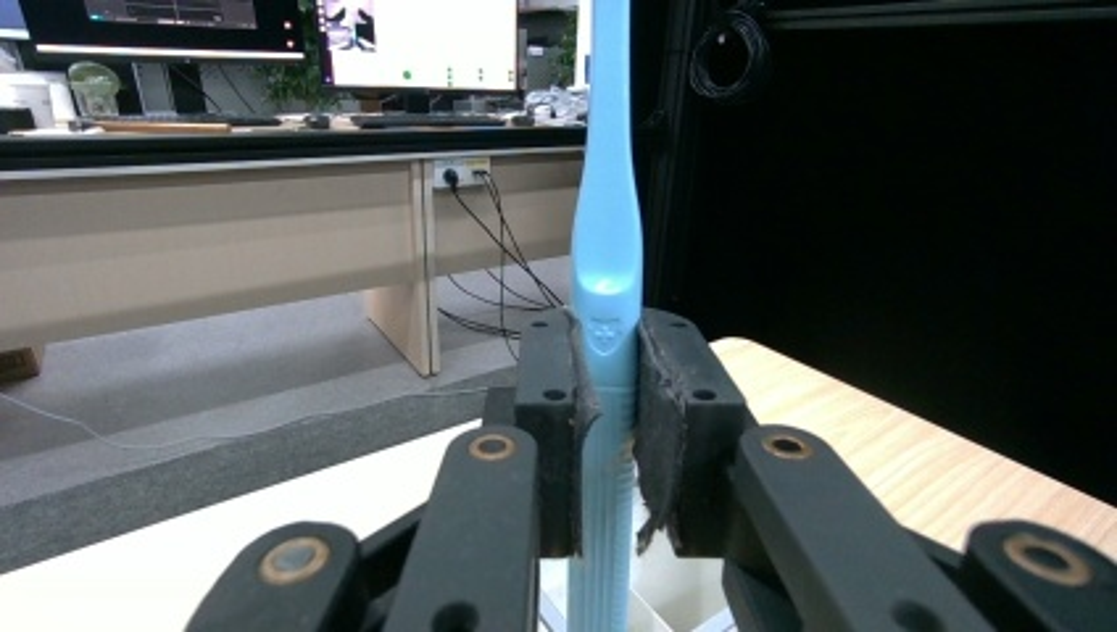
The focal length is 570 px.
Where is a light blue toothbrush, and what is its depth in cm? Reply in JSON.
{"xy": [607, 198], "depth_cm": 9.5}
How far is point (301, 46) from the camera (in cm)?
172.4
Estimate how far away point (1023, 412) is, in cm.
92.0
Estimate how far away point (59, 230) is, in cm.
117.2
